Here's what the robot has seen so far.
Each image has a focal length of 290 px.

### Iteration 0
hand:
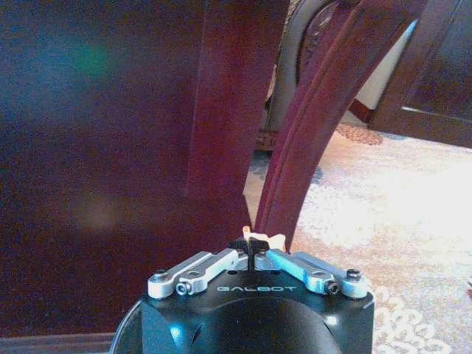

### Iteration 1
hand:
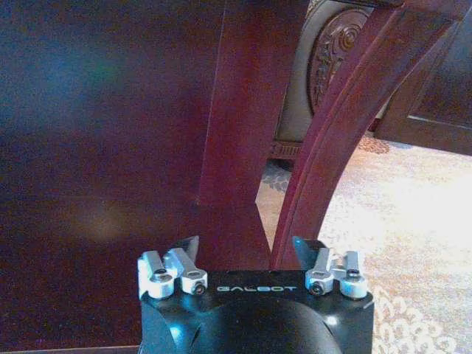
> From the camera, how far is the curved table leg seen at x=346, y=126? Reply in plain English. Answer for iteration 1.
Roughly 37.3 cm.
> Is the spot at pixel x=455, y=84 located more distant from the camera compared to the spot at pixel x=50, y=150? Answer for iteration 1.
Yes
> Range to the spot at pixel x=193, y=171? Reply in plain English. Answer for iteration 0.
I'd say 81.6 cm.
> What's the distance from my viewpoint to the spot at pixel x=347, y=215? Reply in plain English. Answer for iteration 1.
I'd say 107.3 cm.
